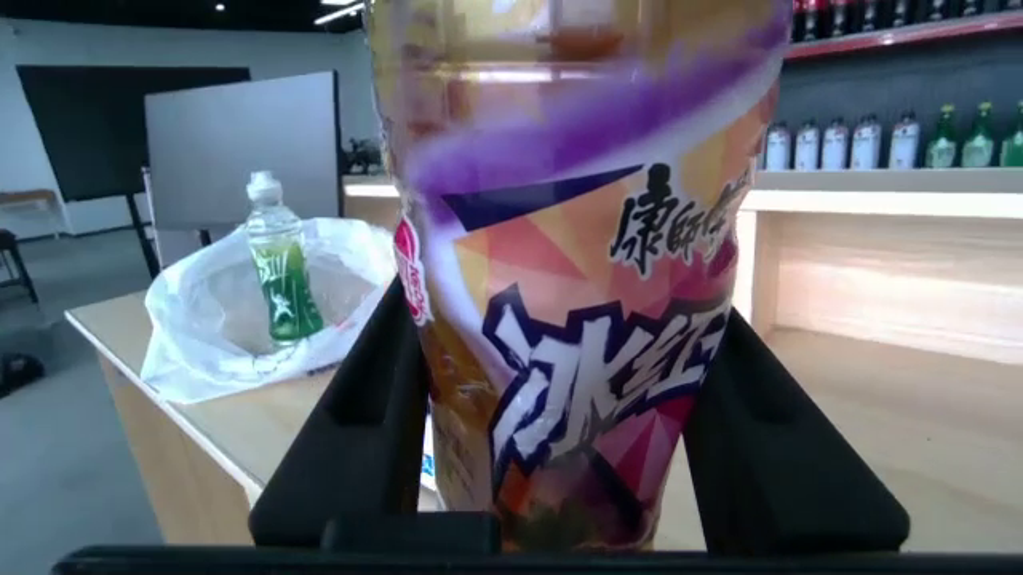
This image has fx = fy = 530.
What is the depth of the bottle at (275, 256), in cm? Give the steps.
True span ≈ 6.0 cm
Endpoints: (255, 262), (301, 251)
Apparent span = √((301 - 255)² + (262 - 251)²) = 47 px
Depth = focal length · true span / apparent span = 530 · 6.0 / 47 = 67.7 cm
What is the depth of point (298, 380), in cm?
63.4
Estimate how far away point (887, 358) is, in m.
0.52
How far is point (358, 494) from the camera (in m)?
0.07
